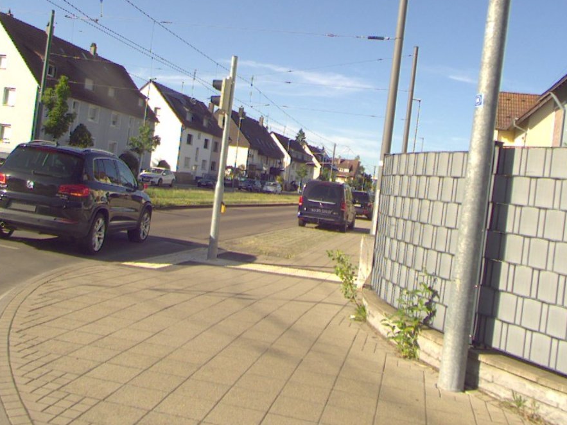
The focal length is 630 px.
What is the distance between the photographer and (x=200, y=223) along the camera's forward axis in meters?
20.2

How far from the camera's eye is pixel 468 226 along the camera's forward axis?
4511mm

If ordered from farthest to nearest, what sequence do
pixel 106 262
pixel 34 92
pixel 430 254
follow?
1. pixel 34 92
2. pixel 106 262
3. pixel 430 254

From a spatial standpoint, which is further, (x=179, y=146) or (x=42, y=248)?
(x=179, y=146)

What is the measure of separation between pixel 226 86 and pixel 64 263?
4016 millimetres

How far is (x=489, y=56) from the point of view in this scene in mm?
4457

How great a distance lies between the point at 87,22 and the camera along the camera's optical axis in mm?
19790

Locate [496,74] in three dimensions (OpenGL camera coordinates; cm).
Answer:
(150, 94, -450)

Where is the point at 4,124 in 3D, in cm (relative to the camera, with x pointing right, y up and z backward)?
(-2208, 667, -4877)

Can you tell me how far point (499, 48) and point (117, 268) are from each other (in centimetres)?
630

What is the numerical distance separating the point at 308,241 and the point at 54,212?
10.9 m

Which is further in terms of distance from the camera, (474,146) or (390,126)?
(390,126)

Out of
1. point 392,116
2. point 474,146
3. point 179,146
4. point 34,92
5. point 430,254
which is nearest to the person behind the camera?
point 474,146

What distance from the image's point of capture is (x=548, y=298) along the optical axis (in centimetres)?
429

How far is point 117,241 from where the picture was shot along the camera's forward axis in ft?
41.8

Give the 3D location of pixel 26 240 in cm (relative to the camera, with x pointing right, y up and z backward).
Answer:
(-445, -46, -1083)

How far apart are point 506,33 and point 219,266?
7.25 m

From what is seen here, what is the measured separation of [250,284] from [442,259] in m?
4.22

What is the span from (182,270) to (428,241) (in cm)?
527

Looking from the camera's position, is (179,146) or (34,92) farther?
(179,146)

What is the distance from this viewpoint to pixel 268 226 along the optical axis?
23.5m

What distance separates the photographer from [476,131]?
14.7 ft

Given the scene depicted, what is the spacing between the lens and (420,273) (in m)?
5.59
